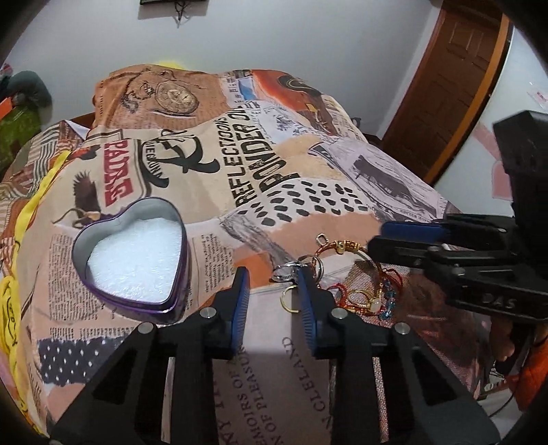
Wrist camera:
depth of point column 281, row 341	10.4 cm
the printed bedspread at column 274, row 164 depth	24.6 cm
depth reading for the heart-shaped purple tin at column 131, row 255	13.3 cm
